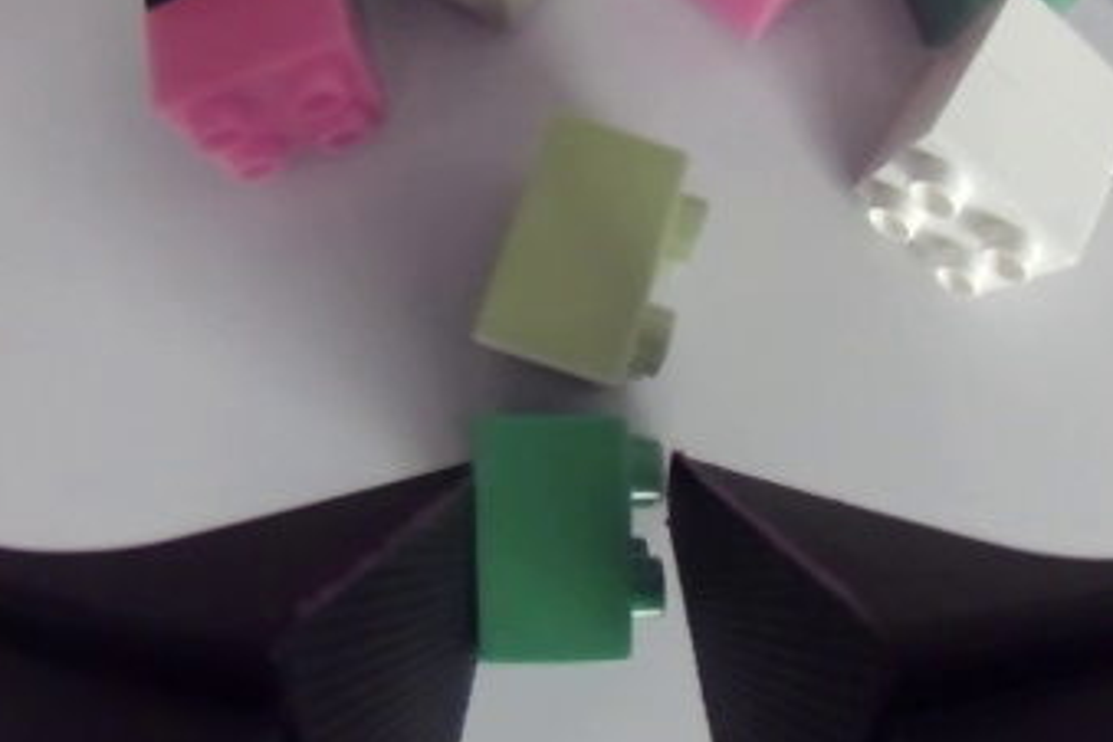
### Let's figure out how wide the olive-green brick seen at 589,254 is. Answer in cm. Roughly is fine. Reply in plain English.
The width of the olive-green brick seen at 589,254 is 2 centimetres.

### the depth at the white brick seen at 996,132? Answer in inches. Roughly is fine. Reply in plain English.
The white brick seen at 996,132 appears at a camera distance of 4 inches.

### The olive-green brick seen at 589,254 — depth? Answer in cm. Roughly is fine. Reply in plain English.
The distance from the camera to the olive-green brick seen at 589,254 is 9 centimetres.

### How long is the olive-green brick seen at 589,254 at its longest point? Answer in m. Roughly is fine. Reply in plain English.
The estimated length of the olive-green brick seen at 589,254 is 0.03 metres.

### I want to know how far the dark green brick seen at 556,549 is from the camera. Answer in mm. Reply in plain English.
The dark green brick seen at 556,549 has a depth from the camera of 86 millimetres.

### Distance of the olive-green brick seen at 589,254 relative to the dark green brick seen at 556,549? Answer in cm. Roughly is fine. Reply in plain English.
The segment joining the dark green brick seen at 556,549 and the olive-green brick seen at 589,254 has a length of 4 centimetres.

